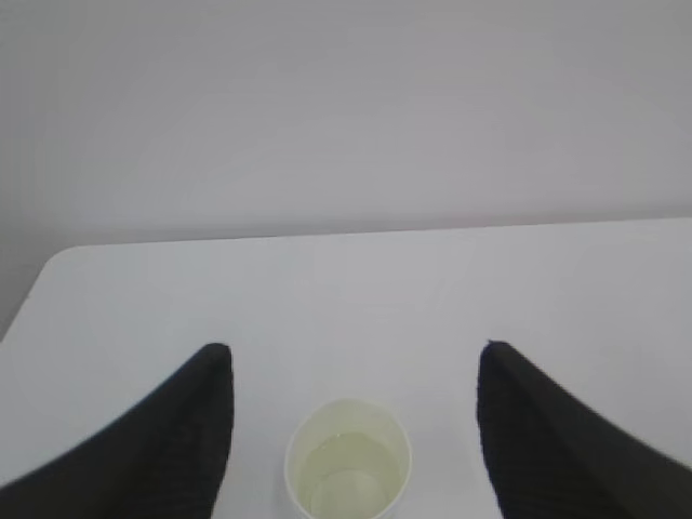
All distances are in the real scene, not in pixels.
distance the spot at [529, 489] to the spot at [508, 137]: 469 mm.
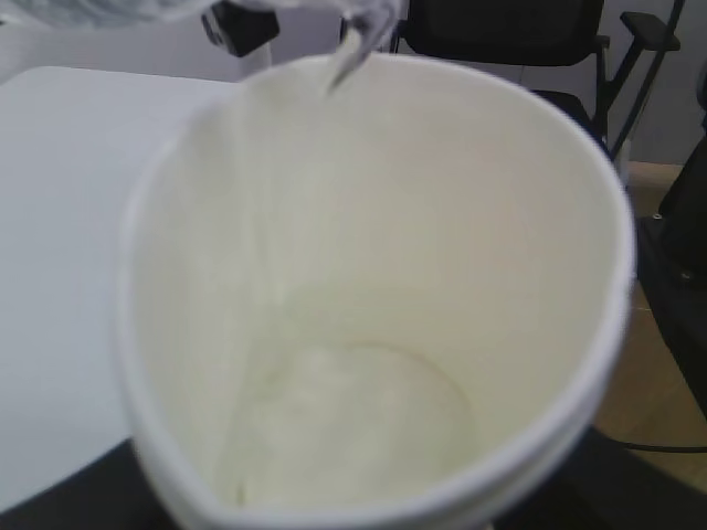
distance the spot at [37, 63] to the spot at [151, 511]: 825 mm.
